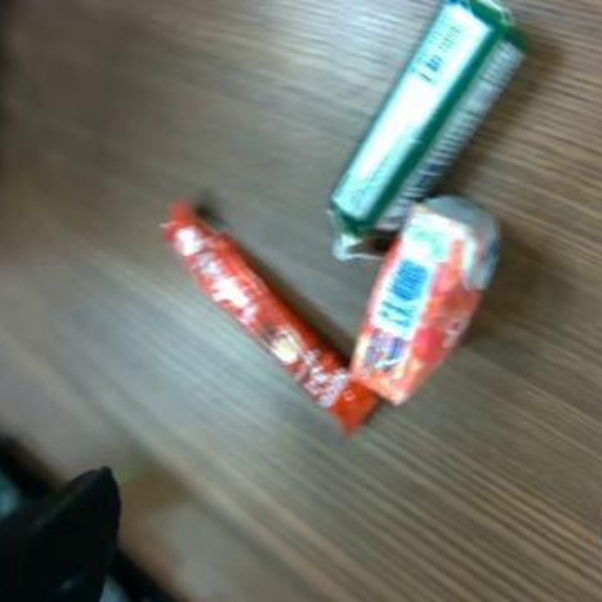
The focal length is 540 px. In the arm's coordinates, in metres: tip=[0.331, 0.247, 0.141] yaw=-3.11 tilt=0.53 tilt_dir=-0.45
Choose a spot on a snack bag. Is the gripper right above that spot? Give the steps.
Snack bag: at (438, 265)
Where the gripper would land: (528, 322)
Offset right in the picture ≈ -0.021 m
Offset up in the picture ≈ 0.029 m
Picture right, in the arm's axes = (cos(yaw), sin(yaw)) = (cos(-3.11), sin(-3.11)) = (-1.000, -0.032)
Picture up, in the arm's axes = (-sin(yaw), cos(yaw)) = (0.032, -1.000)
Move = offset right * picture right + offset up * picture up = -0.021 * (-1.000, -0.032) + 0.029 * (0.032, -1.000) = (0.022, -0.028) m
New position = tip + move = (0.331, 0.247) + (0.022, -0.028) = (0.353, 0.219) m
Length of the move = sqrt(0.022^2 + (-0.028)^2) = 0.036 m
Lined up (within 0.02 m)? 0.036 >= 0.02, so no
